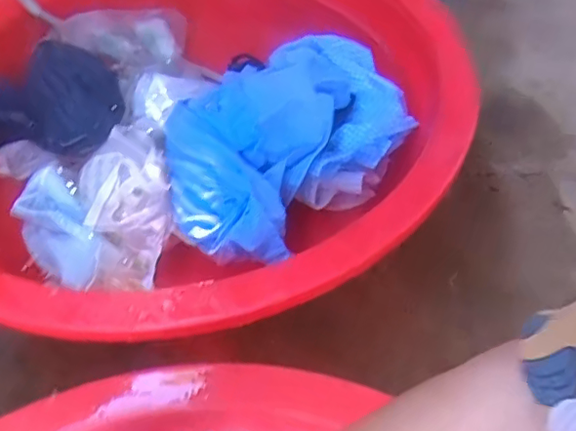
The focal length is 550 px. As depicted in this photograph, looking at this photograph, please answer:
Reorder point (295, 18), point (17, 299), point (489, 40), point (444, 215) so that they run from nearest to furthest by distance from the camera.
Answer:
point (17, 299)
point (444, 215)
point (295, 18)
point (489, 40)

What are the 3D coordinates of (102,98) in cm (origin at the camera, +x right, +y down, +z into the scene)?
(-24.9, -15.7, 73.9)

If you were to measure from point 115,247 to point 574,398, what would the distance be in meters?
0.475

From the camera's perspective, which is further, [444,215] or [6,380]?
[444,215]

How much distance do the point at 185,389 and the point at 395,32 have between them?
1.936 feet

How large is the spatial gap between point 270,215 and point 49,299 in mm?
231

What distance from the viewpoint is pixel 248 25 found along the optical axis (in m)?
0.984

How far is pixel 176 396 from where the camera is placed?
43.5 cm

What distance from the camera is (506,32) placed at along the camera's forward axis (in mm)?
1139

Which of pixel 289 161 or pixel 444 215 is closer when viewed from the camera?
pixel 289 161

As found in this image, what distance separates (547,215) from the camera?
2.420ft

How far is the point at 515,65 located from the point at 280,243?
0.614 meters

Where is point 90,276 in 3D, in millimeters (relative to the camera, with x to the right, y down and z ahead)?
(-207, 64, 575)

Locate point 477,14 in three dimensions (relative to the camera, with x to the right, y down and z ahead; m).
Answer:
(0.387, -0.411, 1.118)

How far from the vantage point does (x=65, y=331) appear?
18.12 inches

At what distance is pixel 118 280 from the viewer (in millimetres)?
564

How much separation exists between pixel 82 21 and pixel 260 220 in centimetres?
47.9

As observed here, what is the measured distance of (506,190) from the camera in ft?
2.543

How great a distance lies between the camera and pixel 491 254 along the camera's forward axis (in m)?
0.704

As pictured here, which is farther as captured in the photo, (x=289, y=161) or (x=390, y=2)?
(x=390, y=2)

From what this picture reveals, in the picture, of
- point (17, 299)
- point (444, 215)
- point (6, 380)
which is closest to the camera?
point (17, 299)

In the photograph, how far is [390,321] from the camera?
2.104ft

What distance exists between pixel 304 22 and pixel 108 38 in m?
0.328
